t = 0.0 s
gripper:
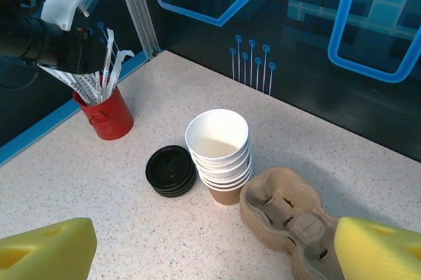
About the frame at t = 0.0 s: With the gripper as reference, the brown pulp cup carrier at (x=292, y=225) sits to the right.
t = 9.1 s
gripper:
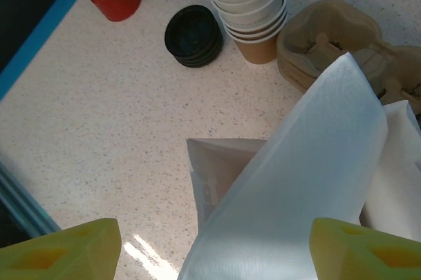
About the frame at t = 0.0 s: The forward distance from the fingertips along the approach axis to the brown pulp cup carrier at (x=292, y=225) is 8 in.
